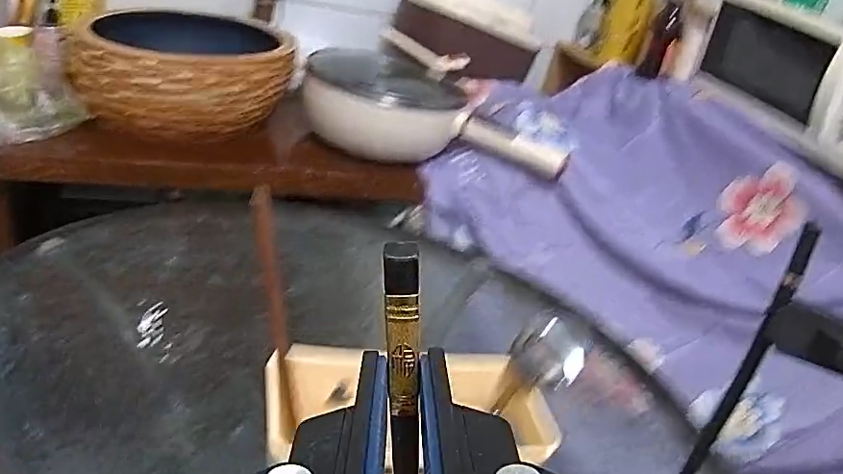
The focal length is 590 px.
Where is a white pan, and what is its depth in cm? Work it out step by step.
Location: (367, 103)
Endpoints: (302, 85), (567, 161)
Size in pixels = √((567 - 302)² + (161 - 85)²) = 276 px
Real size ≈ 44.3 cm
Depth = focal length · real size / size in pixels = 590 · 44.3 / 276 = 94.7 cm
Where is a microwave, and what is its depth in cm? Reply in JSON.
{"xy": [827, 86], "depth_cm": 82.9}
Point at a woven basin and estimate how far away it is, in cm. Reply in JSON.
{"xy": [154, 72], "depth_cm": 75.4}
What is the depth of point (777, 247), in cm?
81.8
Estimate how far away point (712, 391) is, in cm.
76.5
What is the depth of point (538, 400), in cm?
31.2
